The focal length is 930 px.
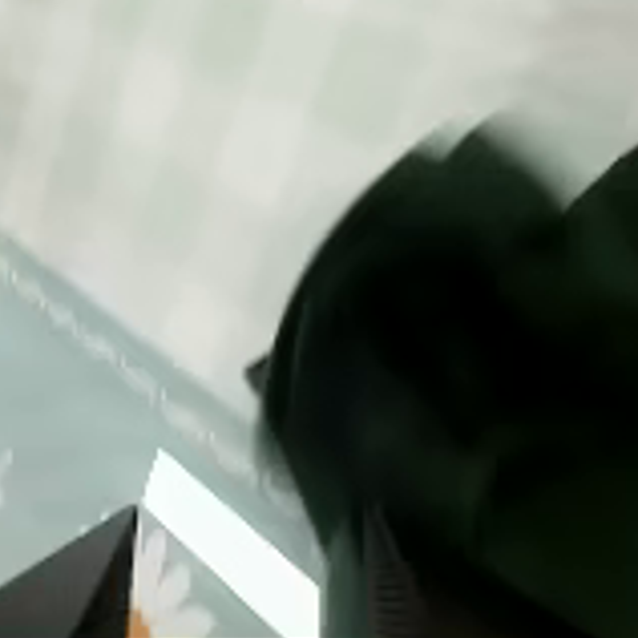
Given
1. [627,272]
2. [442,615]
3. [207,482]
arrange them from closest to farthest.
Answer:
1. [442,615]
2. [627,272]
3. [207,482]

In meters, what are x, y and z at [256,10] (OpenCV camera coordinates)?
(-0.025, -0.120, 0.365)

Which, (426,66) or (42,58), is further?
(42,58)

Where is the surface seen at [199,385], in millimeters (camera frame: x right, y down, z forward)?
(-50, 28, 384)

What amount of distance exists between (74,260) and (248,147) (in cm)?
13.3

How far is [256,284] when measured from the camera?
14.23 inches

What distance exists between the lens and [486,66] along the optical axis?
293 millimetres

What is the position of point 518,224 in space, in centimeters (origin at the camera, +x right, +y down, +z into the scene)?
(5.9, -2.8, 28.2)

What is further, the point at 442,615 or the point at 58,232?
the point at 58,232

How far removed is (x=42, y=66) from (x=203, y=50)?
0.434 ft

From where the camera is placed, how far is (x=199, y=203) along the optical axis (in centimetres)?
38.6

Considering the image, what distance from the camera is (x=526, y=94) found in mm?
283

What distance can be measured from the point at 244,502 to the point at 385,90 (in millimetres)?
165

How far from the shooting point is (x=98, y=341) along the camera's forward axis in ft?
1.434

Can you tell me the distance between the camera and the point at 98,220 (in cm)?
43.8

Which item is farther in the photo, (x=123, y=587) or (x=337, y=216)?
(x=337, y=216)

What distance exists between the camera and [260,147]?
1.186 ft

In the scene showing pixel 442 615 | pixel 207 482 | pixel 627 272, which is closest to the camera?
pixel 442 615

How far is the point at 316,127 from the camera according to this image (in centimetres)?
34.1

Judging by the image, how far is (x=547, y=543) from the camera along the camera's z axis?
272 millimetres

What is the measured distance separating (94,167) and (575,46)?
24.6 centimetres

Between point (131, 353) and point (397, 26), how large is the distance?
0.620 feet

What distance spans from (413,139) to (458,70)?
0.025 meters
